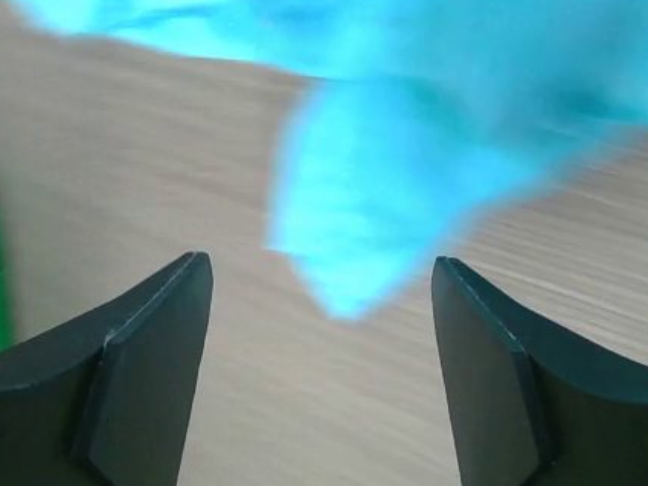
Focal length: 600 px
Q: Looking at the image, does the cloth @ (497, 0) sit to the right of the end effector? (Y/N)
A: Y
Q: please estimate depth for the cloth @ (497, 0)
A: ~6.9 inches
